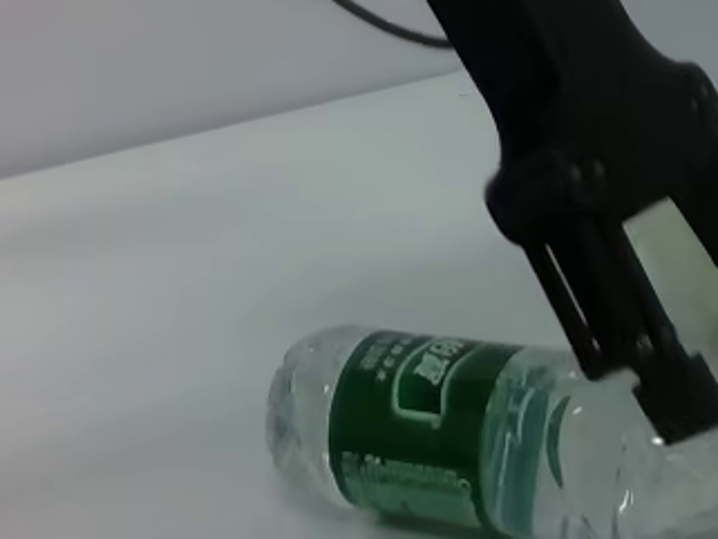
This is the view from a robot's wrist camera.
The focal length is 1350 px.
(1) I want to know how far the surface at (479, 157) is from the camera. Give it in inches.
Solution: 31.4
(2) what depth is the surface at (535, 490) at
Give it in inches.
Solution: 15.5
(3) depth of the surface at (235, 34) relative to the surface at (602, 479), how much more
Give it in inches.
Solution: 21.3
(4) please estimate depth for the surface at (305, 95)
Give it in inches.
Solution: 37.7
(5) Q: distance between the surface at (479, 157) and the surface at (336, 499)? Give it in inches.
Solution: 15.5
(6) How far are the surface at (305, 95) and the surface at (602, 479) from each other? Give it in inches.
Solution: 24.0
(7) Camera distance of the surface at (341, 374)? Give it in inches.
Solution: 16.9
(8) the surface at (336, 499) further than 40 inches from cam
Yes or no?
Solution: No
